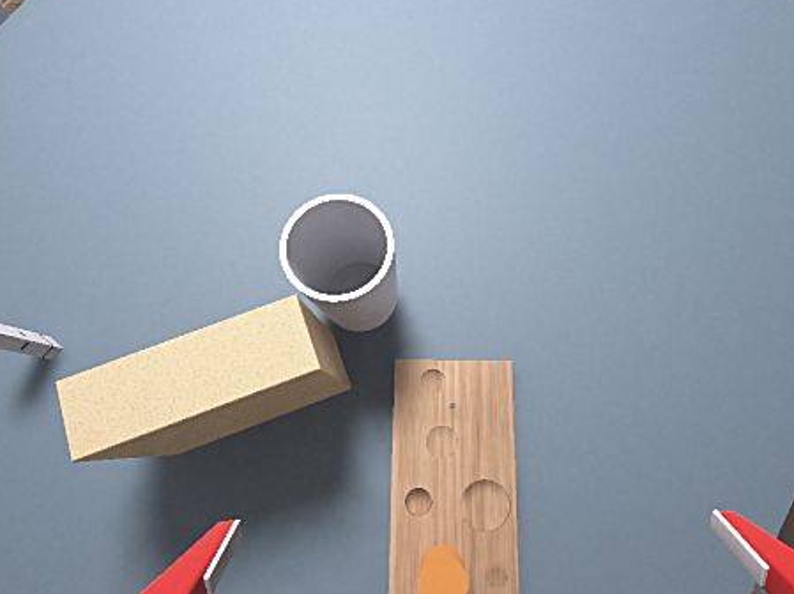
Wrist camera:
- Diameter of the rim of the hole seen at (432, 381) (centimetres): 2.1
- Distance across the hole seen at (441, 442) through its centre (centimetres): 2.7
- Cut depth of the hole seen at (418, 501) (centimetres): 0.9
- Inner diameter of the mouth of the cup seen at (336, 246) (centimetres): 7.0
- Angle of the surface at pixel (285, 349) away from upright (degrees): 90
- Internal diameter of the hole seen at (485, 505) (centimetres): 4.0
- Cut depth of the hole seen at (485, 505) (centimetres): 0.6
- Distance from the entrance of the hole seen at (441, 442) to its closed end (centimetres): 0.3
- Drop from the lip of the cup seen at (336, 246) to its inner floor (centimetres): 11.1
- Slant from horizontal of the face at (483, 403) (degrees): 0
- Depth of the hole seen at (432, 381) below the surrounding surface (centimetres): 0.6
